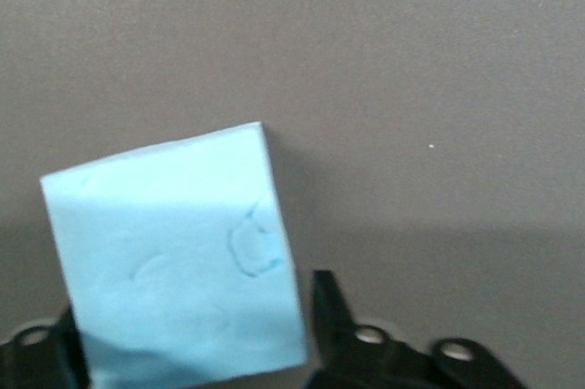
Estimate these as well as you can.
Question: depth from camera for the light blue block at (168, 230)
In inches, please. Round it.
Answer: The light blue block at (168, 230) sits about 5 inches away.

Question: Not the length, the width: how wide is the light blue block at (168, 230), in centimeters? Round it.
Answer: About 6 centimeters across.

